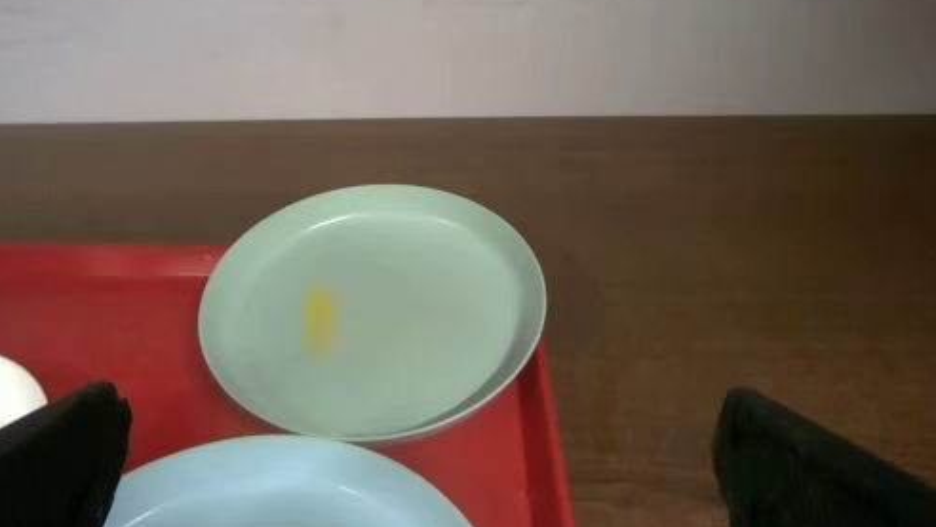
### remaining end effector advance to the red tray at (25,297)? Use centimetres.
24.6 centimetres

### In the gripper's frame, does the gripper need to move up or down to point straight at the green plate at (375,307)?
down

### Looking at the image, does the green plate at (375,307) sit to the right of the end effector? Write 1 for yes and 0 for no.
0

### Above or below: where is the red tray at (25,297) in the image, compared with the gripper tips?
above

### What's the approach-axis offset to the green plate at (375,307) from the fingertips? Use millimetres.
220 millimetres

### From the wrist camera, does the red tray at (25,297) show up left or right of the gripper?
left

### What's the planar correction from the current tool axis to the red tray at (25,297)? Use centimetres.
left 24.6 centimetres and down 14.9 centimetres

